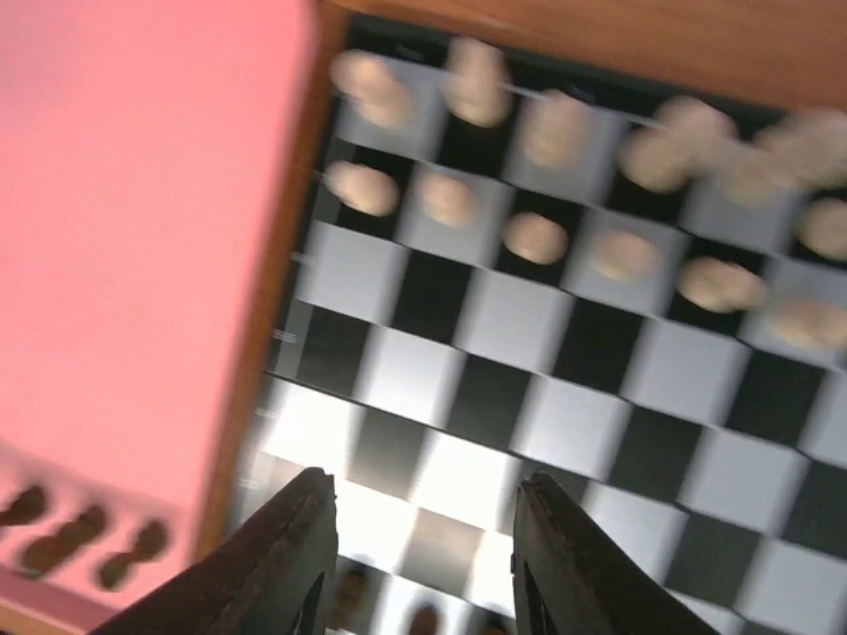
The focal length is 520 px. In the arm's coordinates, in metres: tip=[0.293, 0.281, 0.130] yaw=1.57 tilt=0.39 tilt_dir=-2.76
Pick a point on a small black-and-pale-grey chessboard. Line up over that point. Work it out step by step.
Small black-and-pale-grey chessboard: pixel (440, 367)
Spot straight below the gripper: (472, 382)
Gap right in the picture ≈ -0.012 m
Gap up in the picture ≈ 0.005 m
Picture right, in the arm's axes = (cos(yaw), sin(yaw)) = (cos(1.57), sin(1.57)) = (0.001, 1.000)
Picture up, in the arm's axes = (-sin(yaw), cos(yaw)) = (-1.000, 0.001)
Move = gap right * picture right + gap up * picture up = -0.012 * (0.001, 1.000) + 0.005 * (-1.000, 0.001) = (-0.005, -0.012) m
New position = tip + move = (0.293, 0.281) + (-0.005, -0.012) = (0.288, 0.269) m
Distance to move = sqrt((-0.005)^2 + (-0.012)^2) = 0.013 m
Lined up to begin with (within 0.02 m)? 0.013 < 0.02, so yes
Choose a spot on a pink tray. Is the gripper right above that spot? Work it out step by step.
Pink tray: pixel (148, 111)
Spot straight below the gripper: (472, 382)
Gap right in the picture ≈ -0.140 m
Gap up in the picture ≈ 0.109 m
Picture right, in the arm's axes = (cos(yaw), sin(yaw)) = (cos(1.57), sin(1.57)) = (0.001, 1.000)
Picture up, in the arm's axes = (-sin(yaw), cos(yaw)) = (-1.000, 0.001)
Move = gap right * picture right + gap up * picture up = -0.140 * (0.001, 1.000) + 0.109 * (-1.000, 0.001) = (-0.109, -0.140) m
New position = tip + move = (0.293, 0.281) + (-0.109, -0.140) = (0.184, 0.141) m
Distance to move = sqrt((-0.109)^2 + (-0.140)^2) = 0.177 m
Lined up (within 0.02 m)? 0.177 >= 0.02, so no
